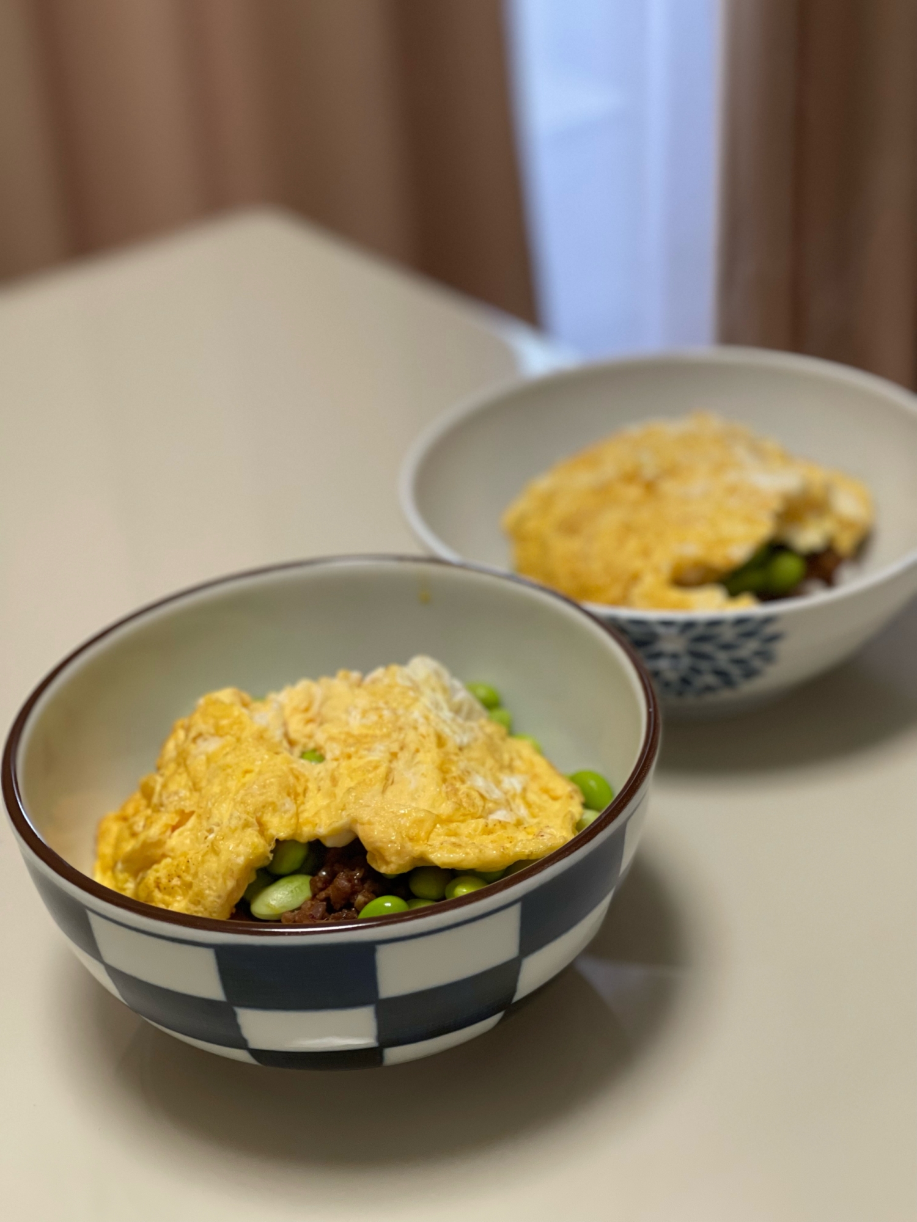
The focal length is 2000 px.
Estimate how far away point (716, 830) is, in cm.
51.0
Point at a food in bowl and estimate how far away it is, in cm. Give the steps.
Position in the image: (340, 799)
Edges: (98, 832), (600, 777)
Apparent span = sqrt((600 - 98)**2 + (832 - 777)**2) = 505 px
True span ~ 11.0 cm
Depth = focal length * true span / apparent span = 2000 * 11.0 / 505 = 43.6 cm
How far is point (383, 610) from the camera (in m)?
0.516
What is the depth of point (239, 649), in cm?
51.2
